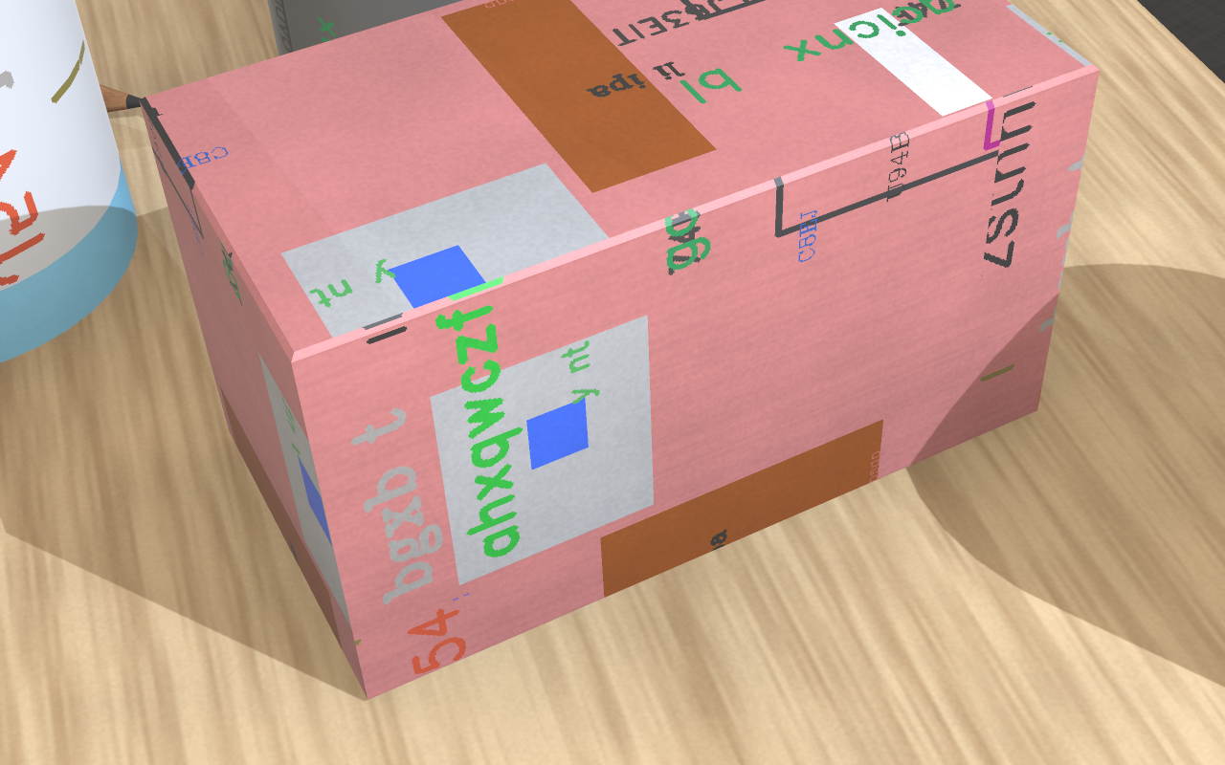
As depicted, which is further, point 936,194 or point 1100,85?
point 1100,85

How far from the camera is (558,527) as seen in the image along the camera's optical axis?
25.2 cm

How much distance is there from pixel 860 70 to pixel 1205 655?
10.0 cm

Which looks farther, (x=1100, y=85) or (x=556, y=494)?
(x=1100, y=85)

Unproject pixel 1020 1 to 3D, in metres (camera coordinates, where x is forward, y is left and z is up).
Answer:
(0.388, -0.091, 0.085)

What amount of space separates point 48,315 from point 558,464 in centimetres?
12.0

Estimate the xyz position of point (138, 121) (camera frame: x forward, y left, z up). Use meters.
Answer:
(0.367, 0.100, 0.055)

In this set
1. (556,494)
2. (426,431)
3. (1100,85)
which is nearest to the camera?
(426,431)

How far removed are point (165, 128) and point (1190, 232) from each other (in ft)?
0.62

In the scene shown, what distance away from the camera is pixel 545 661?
26.1 centimetres

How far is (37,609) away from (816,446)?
0.12 meters

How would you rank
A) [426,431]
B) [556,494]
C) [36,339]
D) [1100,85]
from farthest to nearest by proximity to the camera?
[1100,85]
[36,339]
[556,494]
[426,431]

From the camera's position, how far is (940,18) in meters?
0.26

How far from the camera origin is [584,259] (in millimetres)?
222

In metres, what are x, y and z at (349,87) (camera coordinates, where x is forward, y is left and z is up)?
(0.250, 0.038, 0.042)

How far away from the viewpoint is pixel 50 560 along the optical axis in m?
0.28

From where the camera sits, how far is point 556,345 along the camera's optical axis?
0.23m

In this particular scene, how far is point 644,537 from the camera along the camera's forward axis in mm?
264

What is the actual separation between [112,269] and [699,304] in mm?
138

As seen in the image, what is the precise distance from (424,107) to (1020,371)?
10.7 centimetres

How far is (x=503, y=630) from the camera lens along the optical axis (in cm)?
26.1

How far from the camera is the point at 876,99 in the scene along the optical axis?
0.795ft
